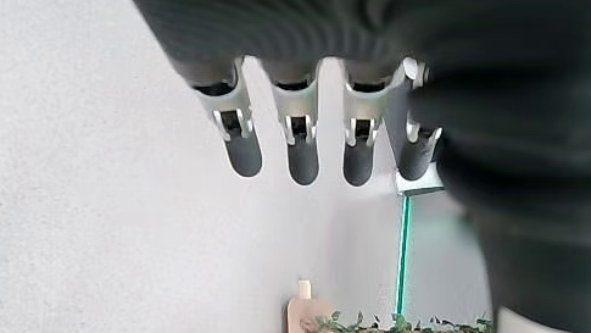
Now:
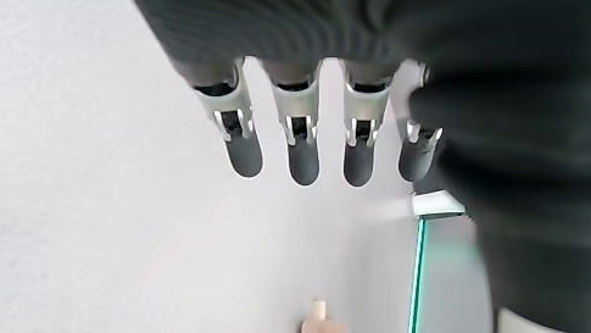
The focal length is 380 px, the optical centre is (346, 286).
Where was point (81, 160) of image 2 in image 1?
[37, 135]
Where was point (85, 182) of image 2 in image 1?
[43, 159]
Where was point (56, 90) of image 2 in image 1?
[5, 60]
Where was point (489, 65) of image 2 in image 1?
on the gripper
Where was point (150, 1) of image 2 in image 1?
on the gripper
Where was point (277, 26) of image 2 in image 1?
on the gripper
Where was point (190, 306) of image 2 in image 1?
[167, 289]
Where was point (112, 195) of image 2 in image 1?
[74, 173]
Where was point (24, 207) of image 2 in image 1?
out of view
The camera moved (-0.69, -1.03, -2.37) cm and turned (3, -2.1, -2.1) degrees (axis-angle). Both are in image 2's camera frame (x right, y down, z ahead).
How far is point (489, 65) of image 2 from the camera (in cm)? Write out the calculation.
Match in image 1: it moves with the camera, so can't triangulate
Depth by eye ≈ 5.3 cm
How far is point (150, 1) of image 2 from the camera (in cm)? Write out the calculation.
Match in image 1: it moves with the camera, so can't triangulate
Depth by eye ≈ 7.0 cm
